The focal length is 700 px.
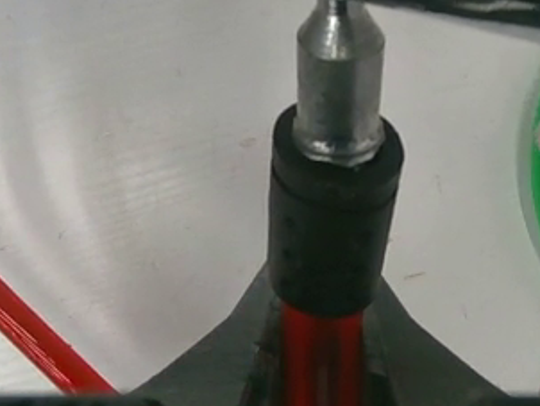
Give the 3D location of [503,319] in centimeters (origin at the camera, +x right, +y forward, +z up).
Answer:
(10.7, 31.2, -5.3)

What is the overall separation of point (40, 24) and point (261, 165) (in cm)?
10.9

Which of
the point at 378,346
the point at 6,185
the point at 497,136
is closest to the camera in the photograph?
the point at 378,346

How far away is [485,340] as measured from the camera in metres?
0.31

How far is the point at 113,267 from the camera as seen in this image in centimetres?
29.6

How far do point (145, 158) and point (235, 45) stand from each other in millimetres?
62

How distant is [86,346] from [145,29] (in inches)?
5.29

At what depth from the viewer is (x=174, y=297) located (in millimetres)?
298

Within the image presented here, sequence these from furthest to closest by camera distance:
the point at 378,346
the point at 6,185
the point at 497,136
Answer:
the point at 497,136
the point at 6,185
the point at 378,346

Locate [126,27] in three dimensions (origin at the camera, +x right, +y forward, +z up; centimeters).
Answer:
(-6.0, 29.9, 7.4)

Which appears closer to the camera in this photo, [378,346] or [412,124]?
[378,346]

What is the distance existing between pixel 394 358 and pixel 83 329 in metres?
0.23

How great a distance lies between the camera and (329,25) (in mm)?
74

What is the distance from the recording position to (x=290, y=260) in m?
0.10

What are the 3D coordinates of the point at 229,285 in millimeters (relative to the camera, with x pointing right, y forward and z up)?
(-17, 300, -35)

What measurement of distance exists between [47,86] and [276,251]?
0.22 meters

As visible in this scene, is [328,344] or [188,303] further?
[188,303]

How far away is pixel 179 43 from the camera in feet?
0.99

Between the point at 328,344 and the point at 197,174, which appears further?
the point at 197,174

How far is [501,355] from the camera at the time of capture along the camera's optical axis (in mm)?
312

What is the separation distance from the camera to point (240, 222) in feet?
0.99

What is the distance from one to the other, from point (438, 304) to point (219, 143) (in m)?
0.12

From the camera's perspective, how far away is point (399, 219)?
1.011ft
